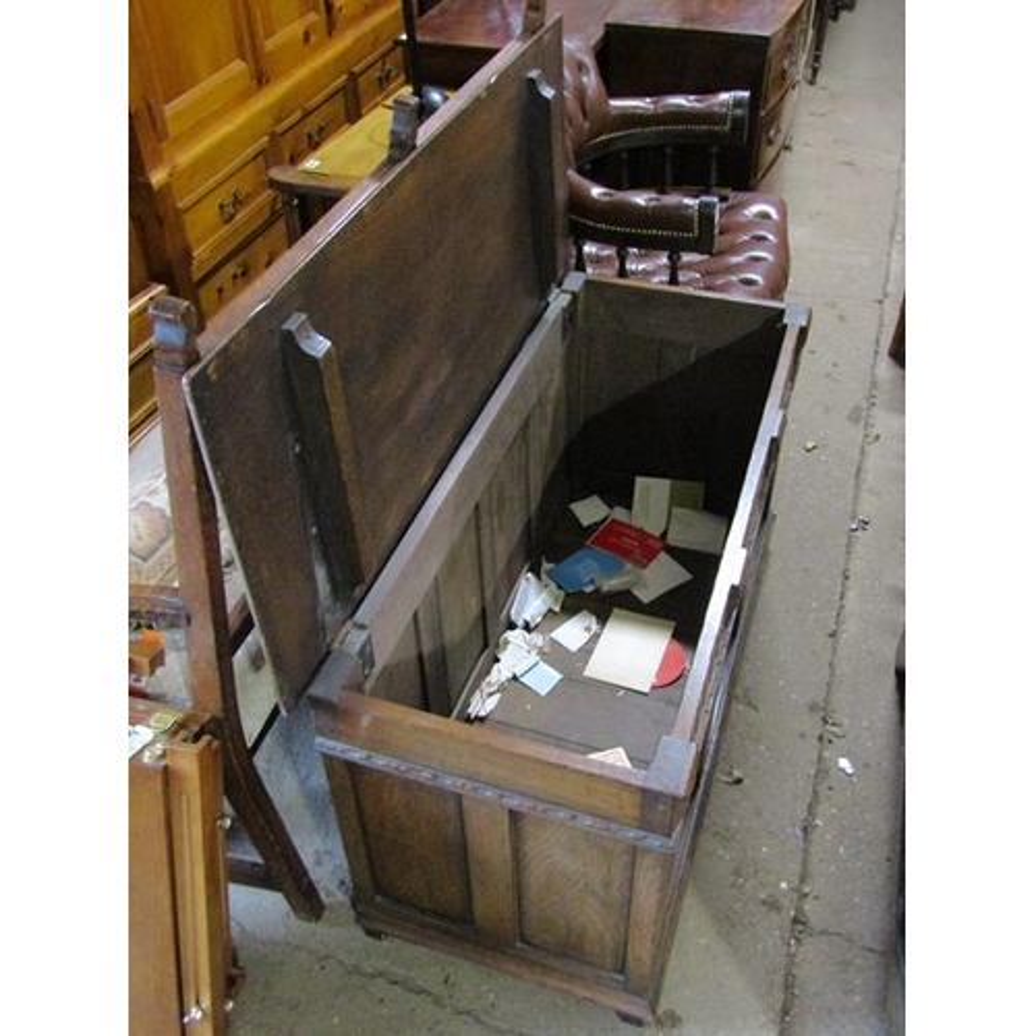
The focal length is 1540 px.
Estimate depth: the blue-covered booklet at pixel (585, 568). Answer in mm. Looks like 2954mm.
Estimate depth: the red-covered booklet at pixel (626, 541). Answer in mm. Looks like 3026mm.
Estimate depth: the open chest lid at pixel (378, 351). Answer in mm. Looks like 2156mm.
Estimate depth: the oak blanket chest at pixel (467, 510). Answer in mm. Looks like 2470mm.
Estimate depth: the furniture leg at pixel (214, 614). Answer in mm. Looks like 2002mm.
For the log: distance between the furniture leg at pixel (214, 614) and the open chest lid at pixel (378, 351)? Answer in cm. 43.7cm or so.
